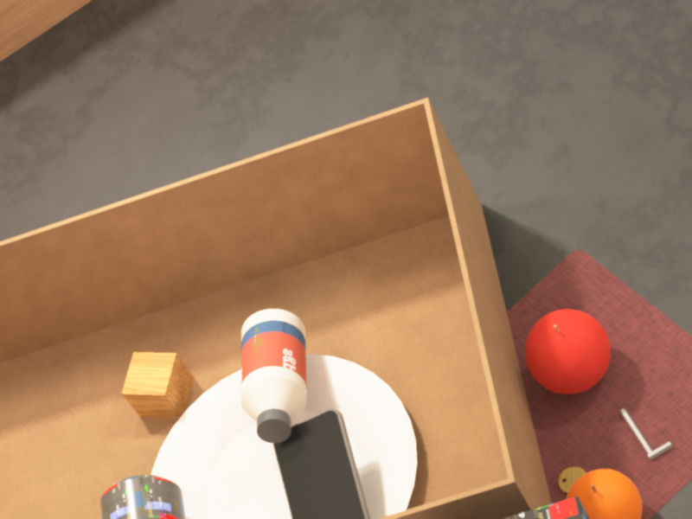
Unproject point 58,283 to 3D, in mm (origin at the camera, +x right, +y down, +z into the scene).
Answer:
(-267, 22, 2326)

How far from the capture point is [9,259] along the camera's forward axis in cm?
228.6

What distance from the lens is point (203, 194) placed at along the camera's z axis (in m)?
2.25

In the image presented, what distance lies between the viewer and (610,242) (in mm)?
2264

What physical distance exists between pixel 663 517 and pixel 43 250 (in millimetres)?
615

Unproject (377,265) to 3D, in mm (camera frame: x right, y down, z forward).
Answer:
(29, 5, 2330)

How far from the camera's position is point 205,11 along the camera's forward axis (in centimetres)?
258.0

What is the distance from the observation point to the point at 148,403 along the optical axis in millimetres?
2296

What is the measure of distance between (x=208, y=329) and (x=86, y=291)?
0.392 feet

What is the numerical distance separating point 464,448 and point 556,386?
0.337 ft

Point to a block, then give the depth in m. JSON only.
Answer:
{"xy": [157, 385], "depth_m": 2.282}

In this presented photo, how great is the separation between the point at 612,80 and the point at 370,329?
1.098 ft

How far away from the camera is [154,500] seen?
2170 millimetres

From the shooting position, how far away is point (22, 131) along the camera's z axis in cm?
257.2

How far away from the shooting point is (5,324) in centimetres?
236.5

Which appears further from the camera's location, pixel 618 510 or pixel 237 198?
pixel 237 198

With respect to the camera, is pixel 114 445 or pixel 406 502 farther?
pixel 114 445
